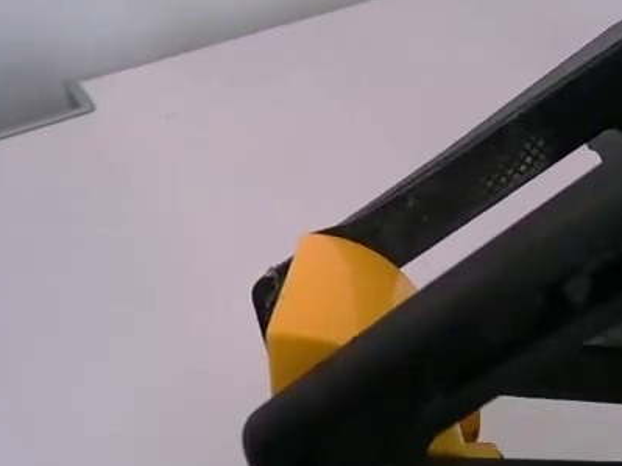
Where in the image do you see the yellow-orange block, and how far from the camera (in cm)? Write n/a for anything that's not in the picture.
(331, 298), 7.4 cm
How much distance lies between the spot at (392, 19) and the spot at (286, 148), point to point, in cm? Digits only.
18.0
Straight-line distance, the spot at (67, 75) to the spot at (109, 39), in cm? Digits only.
3.7
